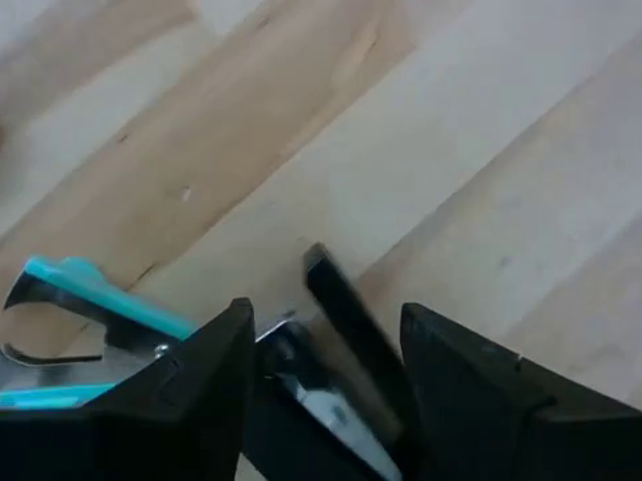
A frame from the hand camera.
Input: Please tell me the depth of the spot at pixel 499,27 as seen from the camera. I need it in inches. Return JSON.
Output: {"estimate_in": 5.9}
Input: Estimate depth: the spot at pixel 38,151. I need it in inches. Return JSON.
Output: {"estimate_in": 5.9}
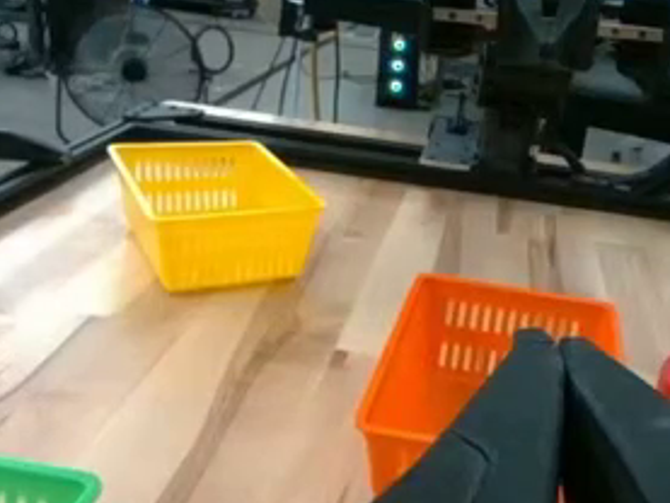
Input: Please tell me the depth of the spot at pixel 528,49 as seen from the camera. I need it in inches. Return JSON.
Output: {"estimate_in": 20.8}
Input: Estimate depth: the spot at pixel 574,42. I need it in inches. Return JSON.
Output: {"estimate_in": 20.5}
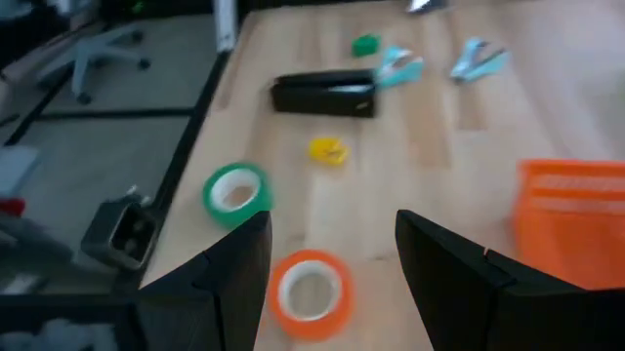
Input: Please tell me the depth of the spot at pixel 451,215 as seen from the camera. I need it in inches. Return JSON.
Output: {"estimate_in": 10.6}
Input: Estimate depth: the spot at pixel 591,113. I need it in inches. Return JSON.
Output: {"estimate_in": 12.2}
